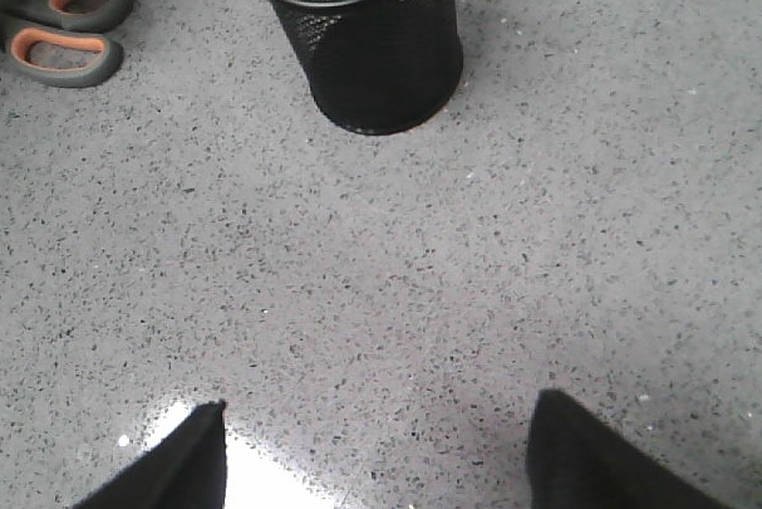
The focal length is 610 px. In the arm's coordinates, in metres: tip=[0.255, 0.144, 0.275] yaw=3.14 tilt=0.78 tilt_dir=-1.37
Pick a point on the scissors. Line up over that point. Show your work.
Scissors: pixel (14, 23)
Spot straight below the gripper: (456, 491)
Offset right in the picture ≈ -0.244 m
Offset up in the picture ≈ 0.279 m
Picture right, in the arm's axes = (cos(yaw), sin(yaw)) = (cos(3.14), sin(3.14)) = (-1.000, 0.002)
Picture up, in the arm's axes = (-sin(yaw), cos(yaw)) = (-0.002, -1.000)
Move = offset right × picture right + offset up × picture up = -0.244 × (-1.000, 0.002) + 0.279 × (-0.002, -1.000) = (0.243, -0.279) m
Goal = tip + move = (0.255, 0.144) + (0.243, -0.279) = (0.498, -0.135) m
Distance to move = √(0.243² + (-0.279)²) = 0.370 m
Lined up before moving (within 0.02 m)? 0.370 ≥ 0.02, so no
